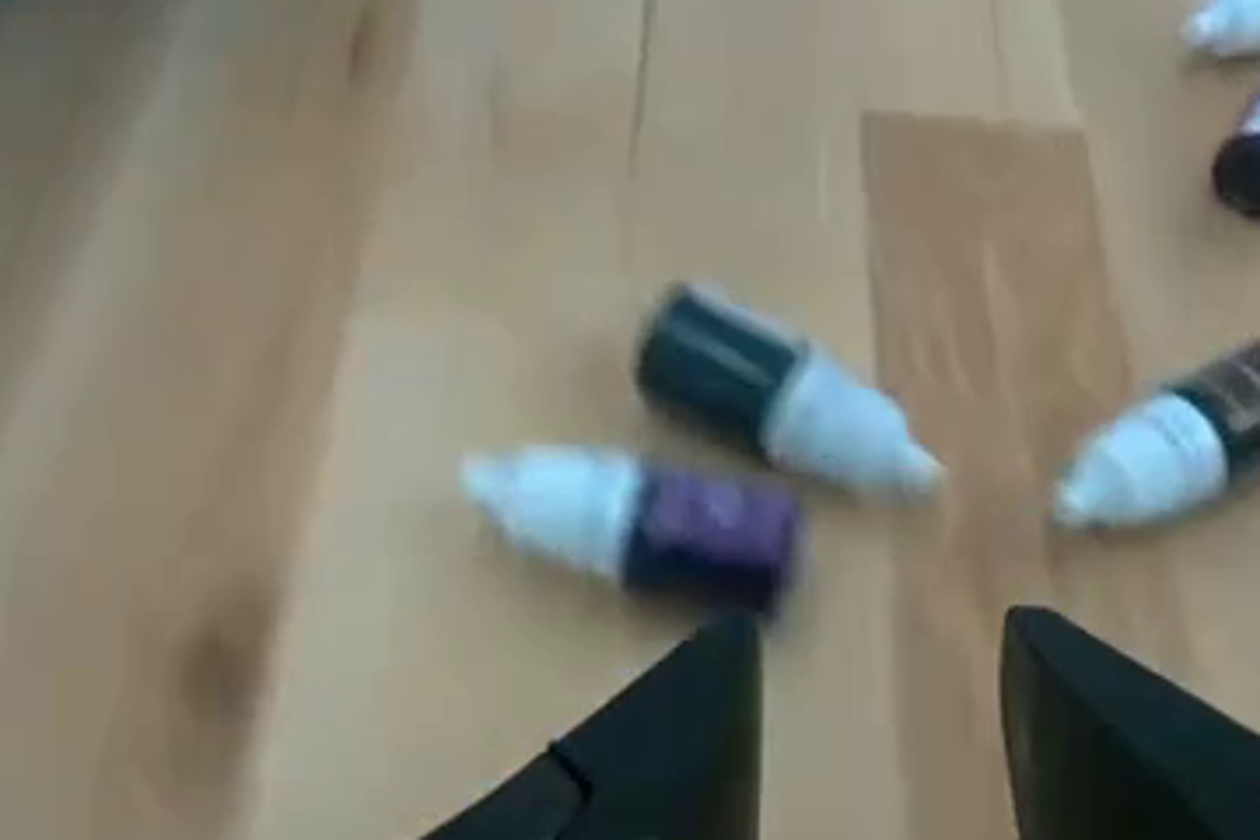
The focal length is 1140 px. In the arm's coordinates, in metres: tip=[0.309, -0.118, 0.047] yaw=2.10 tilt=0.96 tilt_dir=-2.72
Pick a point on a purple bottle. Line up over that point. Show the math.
Purple bottle: pixel (645, 516)
Going straight down, the gripper lands at: (805, 827)
Error right in the image ≈ -0.025 m
Error up in the image ≈ 0.034 m
Image right, in the arm's axes = (cos(yaw), sin(yaw)) = (cos(2.10), sin(2.10)) = (-0.505, 0.863)
Image up, in the arm's axes = (-sin(yaw), cos(yaw)) = (-0.863, -0.505)
Move = error right × image right + error up × image up = -0.025 × (-0.505, 0.863) + 0.034 × (-0.863, -0.505) = (-0.017, -0.039) m
New position = tip + move = (0.309, -0.118) + (-0.017, -0.039) = (0.292, -0.157) m
Length of the move = √((-0.017)² + (-0.039)²) = 0.043 m
Lined up already (within 0.02 m)? 0.043 ≥ 0.02, so no
